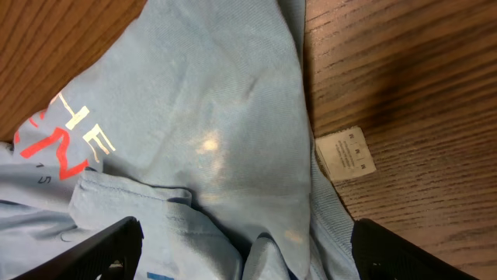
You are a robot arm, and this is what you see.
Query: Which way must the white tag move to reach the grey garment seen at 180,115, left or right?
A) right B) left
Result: B)
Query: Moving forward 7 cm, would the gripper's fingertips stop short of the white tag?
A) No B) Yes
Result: A)
